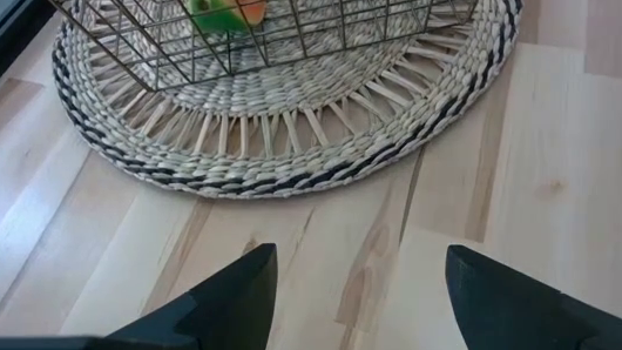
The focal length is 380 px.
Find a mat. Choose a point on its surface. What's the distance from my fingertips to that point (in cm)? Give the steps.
Where the fingertips would meet: at (363, 261), depth ≈ 11.0 cm
Mat: at (303, 145), depth ≈ 25.6 cm
Forward = object depth − fingertip depth = 25.6 − 11.0 = 14.6 cm
Right of the fingertips ≈ -2.7 cm
Down from the fingertips ≈ -5.2 cm
Total distance = √(forward² + right² + down²) = √(14.6² + (-2.7)² + (-5.2)²) = 15.7 cm
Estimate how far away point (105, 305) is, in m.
0.23
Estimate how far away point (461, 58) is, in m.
0.27
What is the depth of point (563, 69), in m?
0.26
